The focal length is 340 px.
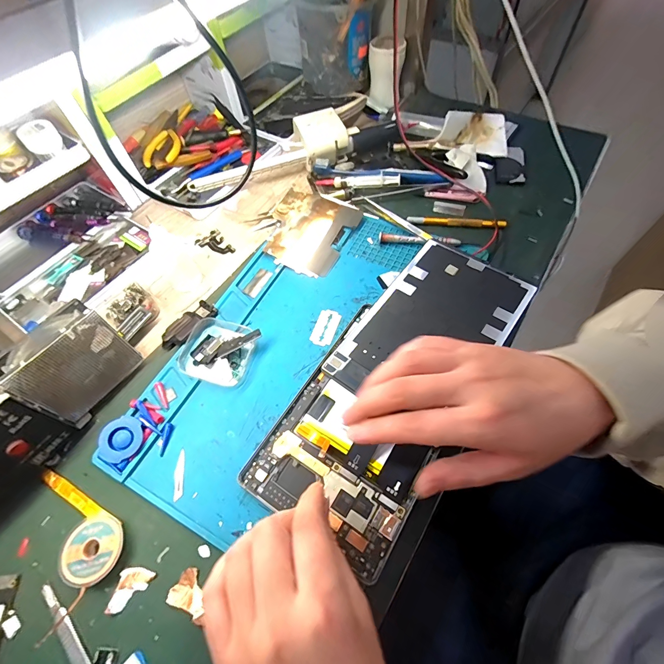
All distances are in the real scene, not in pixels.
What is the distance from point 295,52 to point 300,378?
2.037 feet

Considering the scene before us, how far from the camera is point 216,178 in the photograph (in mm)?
455

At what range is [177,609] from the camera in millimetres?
244

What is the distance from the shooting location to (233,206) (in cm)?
45.2

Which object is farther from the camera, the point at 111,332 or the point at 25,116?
the point at 25,116

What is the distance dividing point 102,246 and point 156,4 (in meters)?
0.28

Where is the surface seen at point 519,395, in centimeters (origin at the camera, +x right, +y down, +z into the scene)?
(11.2, 3.8, 20.5)

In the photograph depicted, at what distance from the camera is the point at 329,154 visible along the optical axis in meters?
0.47

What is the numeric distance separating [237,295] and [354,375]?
0.16m

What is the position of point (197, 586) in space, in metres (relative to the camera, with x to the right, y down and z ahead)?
(-0.099, 0.186, 0.251)

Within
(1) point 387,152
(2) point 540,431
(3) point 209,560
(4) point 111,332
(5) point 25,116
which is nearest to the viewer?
(2) point 540,431

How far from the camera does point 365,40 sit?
51.7 cm

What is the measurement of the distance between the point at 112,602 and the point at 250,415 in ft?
0.52

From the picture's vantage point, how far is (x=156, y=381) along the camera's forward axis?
13.04 inches

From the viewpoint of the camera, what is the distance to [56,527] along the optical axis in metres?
0.28

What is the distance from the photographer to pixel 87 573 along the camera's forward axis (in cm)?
24.8

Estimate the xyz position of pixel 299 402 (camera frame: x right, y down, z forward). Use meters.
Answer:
(-0.029, 0.064, 0.311)

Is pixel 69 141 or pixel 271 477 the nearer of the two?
pixel 271 477

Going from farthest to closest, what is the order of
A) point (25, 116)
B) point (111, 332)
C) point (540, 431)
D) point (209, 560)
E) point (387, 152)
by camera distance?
point (387, 152), point (25, 116), point (111, 332), point (209, 560), point (540, 431)

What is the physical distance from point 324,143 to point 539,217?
0.29 meters

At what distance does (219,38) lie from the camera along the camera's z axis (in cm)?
46.2

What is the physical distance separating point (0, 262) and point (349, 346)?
1.524ft
